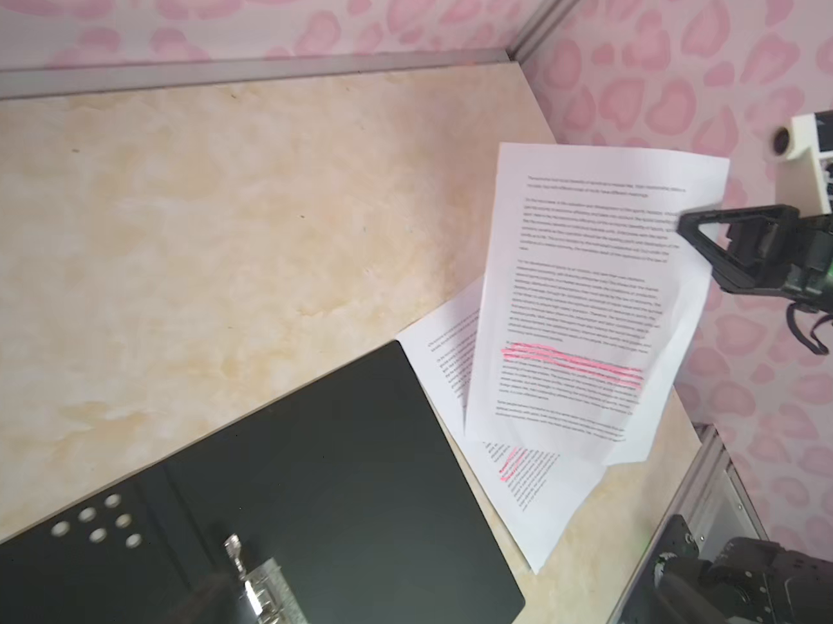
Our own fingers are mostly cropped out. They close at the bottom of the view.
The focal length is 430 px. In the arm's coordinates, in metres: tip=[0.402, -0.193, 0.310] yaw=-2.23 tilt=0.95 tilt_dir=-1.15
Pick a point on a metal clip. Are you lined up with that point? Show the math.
Metal clip: at (273, 604)
Going straight down, the gripper lands at: (219, 541)
Offset right in the image: about 0.044 m
Offset up in the image: about -0.044 m
Image right, in the arm's axes = (cos(yaw), sin(yaw)) = (cos(-2.23), sin(-2.23)) = (-0.612, -0.790)
Image up, in the arm's axes = (-sin(yaw), cos(yaw)) = (0.790, -0.612)
Move = offset right * image right + offset up * image up = 0.044 * (-0.612, -0.790) + (-0.044) * (0.790, -0.612) = (-0.062, -0.008) m
New position = tip + move = (0.402, -0.193) + (-0.062, -0.008) = (0.340, -0.201) m
Length of the move = sqrt((-0.062)^2 + (-0.008)^2) = 0.063 m
Lined up (within 0.02 m)? 0.063 >= 0.02, so no
